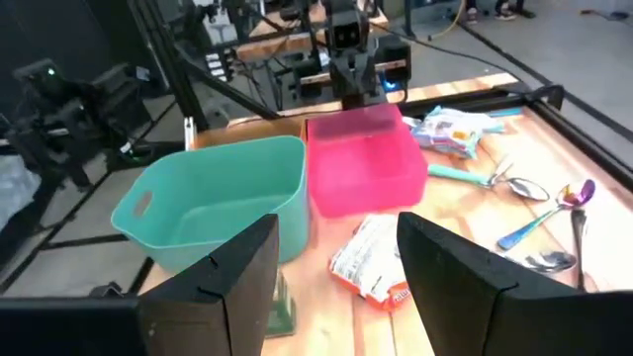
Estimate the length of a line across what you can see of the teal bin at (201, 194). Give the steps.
Real span: about 27.5 cm
Edges: (113, 215), (306, 197)
Apparent span = sqrt((306 - 113)^2 + (215 - 197)^2) = 194 px
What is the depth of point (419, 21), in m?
4.423
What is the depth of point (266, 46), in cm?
164.4
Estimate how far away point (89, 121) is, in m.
0.719
